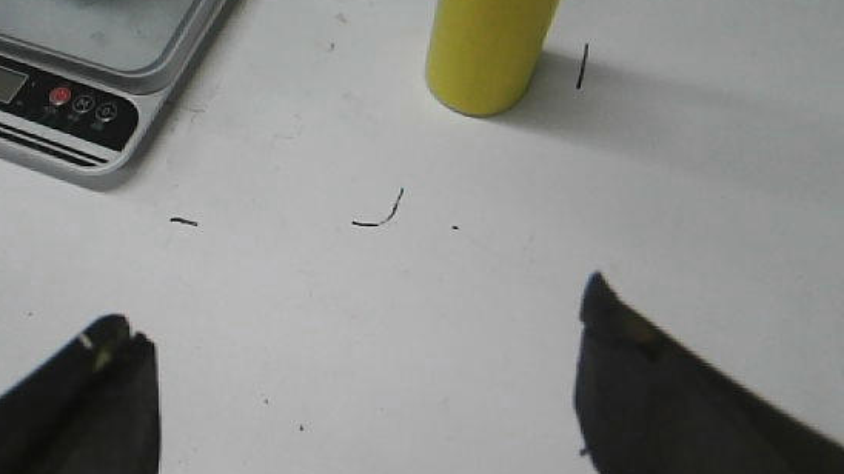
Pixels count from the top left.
- Which way should the scale at [40, 73] be pushed to move it toward the nearest side edge of the photo, right or left?
1) right
2) left
- 2) left
- Which side of centre would the scale at [40, 73] appear on in a copy of this photo wrongly mirrored left-to-right once, right or left?
1) right
2) left
- 1) right
